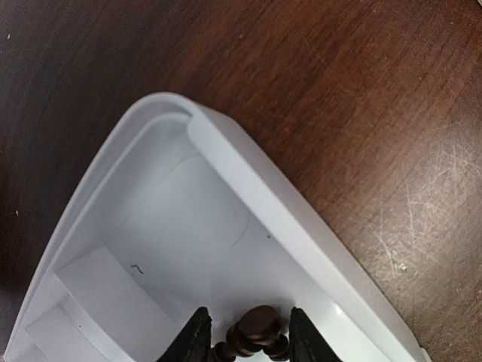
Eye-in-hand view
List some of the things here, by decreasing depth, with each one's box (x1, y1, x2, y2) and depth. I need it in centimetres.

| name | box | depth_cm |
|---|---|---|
| white plastic tray | [5, 94, 429, 362] | 9.3 |
| dark brown round object | [236, 305, 280, 342] | 9.0 |
| dark brown round object | [263, 335, 289, 358] | 8.9 |
| dark brown round object | [226, 327, 261, 357] | 8.7 |

